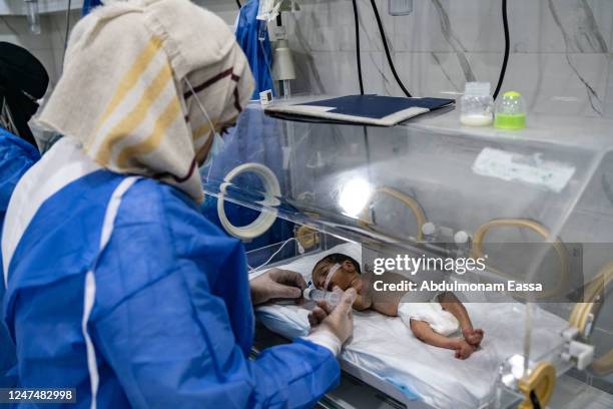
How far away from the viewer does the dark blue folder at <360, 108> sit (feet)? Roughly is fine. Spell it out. five feet
